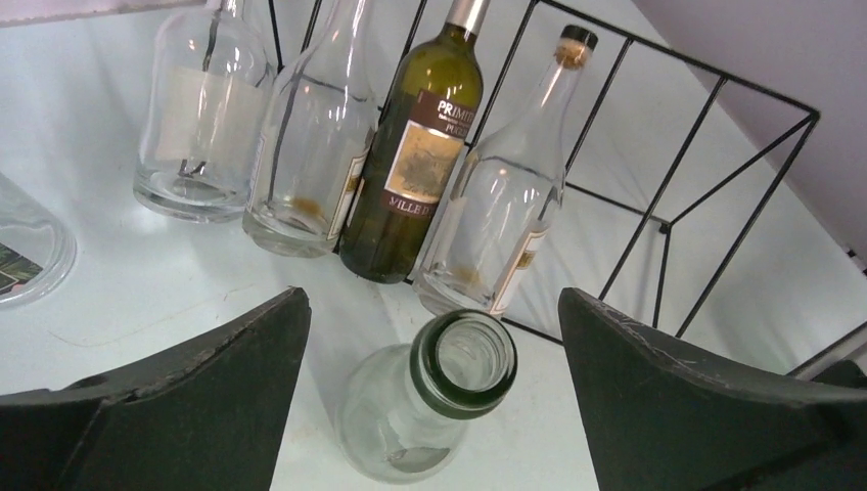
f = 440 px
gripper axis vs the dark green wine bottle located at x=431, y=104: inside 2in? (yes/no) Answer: no
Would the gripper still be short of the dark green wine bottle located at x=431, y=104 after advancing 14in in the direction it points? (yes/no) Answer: no
